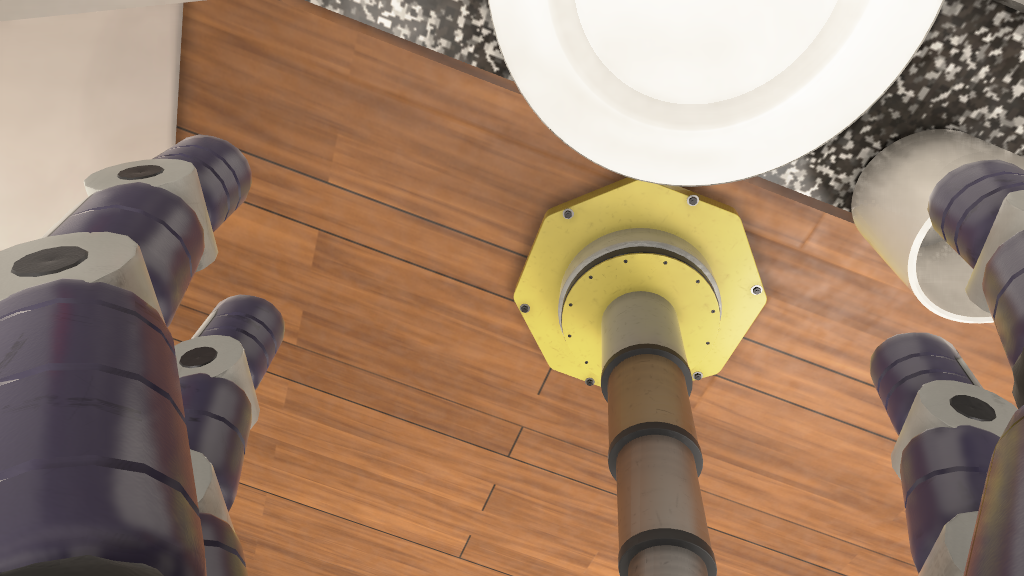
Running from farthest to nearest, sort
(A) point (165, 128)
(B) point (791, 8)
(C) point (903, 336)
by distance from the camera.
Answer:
1. (A) point (165, 128)
2. (B) point (791, 8)
3. (C) point (903, 336)

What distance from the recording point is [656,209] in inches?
52.74

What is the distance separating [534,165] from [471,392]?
0.692 m

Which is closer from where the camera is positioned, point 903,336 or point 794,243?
point 903,336

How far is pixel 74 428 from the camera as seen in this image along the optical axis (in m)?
0.071

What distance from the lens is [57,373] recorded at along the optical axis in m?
0.079

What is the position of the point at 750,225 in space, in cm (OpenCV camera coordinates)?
(54.7, -14.3, 137.8)

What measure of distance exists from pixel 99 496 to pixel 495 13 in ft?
1.179

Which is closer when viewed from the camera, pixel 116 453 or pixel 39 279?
pixel 116 453

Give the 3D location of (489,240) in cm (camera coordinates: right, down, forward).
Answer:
(-5.5, -11.7, 147.9)

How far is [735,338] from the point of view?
147.1cm

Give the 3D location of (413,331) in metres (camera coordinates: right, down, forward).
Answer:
(-0.269, 0.119, 1.638)

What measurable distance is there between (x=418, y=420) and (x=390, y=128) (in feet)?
2.844

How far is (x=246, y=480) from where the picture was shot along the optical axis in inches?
79.40

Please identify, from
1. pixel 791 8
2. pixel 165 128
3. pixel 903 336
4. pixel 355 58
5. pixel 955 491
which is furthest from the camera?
pixel 165 128

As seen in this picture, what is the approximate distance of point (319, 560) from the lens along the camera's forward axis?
7.136 ft

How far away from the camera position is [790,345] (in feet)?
4.964

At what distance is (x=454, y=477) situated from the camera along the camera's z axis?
188.6 cm

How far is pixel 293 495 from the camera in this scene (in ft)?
6.638

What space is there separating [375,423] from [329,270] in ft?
1.706

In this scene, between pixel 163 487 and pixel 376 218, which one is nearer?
pixel 163 487

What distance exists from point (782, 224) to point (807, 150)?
42.33 inches

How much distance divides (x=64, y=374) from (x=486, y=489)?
1.919 m
